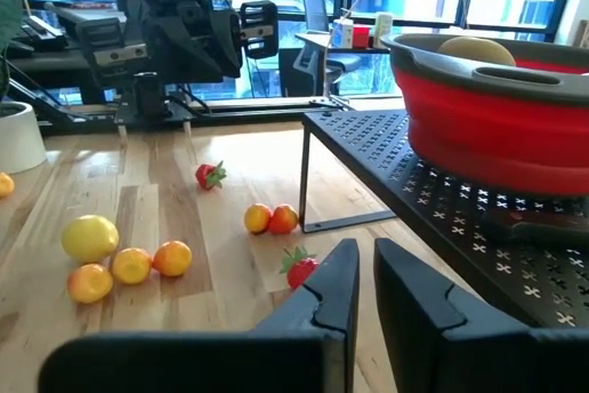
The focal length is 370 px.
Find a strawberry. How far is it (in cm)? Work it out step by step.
Pixel: (210, 174)
Edge pixels: (197, 179), (225, 174)
Apparent size = sqrt((225 - 197)^2 + (179 - 174)^2) = 28 px
Actual size ≈ 3.7 cm
Distance = focal length * actual size / apparent size = 370 * 3.7 / 28 = 48.9 cm
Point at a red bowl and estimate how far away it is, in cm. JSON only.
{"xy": [532, 130], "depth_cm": 18.3}
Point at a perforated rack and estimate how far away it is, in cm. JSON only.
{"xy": [555, 286], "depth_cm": 15.6}
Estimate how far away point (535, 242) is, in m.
0.181
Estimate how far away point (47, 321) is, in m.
0.285
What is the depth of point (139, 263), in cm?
32.1
